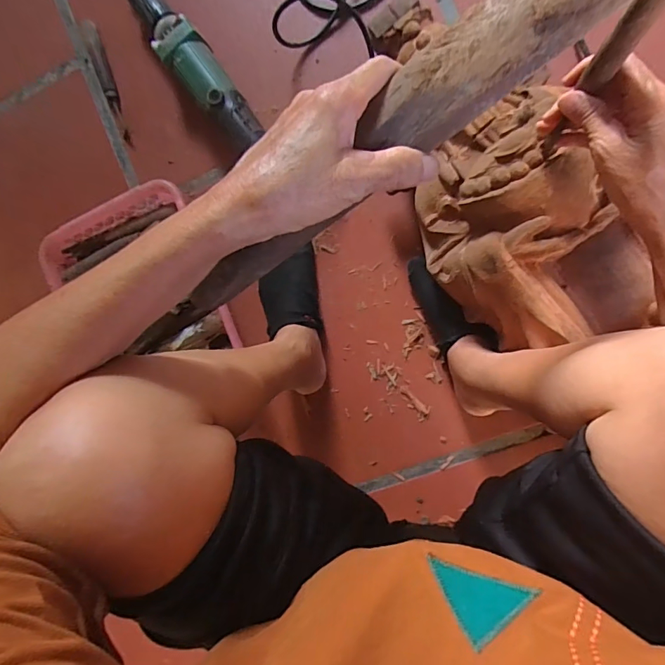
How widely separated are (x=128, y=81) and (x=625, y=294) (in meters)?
0.741

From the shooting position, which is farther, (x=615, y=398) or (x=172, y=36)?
(x=172, y=36)

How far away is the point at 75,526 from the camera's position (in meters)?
0.210

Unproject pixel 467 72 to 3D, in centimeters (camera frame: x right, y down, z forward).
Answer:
(7.3, -14.2, 24.2)

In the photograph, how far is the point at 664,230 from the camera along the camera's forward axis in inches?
13.02

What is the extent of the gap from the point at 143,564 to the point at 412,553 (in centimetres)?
16.7

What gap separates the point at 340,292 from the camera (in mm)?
650

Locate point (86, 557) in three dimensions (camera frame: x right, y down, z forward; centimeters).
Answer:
(-12.1, 11.1, 21.8)

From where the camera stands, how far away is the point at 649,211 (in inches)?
13.10

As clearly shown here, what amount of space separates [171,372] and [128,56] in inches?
24.78

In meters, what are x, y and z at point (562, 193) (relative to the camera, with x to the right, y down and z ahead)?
(0.222, -0.134, 0.428)

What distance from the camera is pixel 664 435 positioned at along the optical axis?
0.209m

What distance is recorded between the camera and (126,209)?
2.051 feet

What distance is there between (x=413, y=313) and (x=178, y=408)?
423mm

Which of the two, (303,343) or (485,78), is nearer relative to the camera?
(485,78)

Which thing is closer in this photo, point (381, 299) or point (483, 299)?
point (483, 299)

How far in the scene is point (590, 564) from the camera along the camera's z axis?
0.878ft

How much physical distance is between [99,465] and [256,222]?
0.475 ft

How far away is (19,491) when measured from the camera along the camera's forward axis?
0.697ft

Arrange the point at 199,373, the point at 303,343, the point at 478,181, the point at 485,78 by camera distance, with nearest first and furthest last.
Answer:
the point at 485,78, the point at 199,373, the point at 478,181, the point at 303,343

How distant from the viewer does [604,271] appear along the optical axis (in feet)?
1.497

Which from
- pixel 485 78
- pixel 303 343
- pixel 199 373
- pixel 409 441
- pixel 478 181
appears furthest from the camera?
pixel 409 441

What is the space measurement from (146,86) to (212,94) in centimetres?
16.5
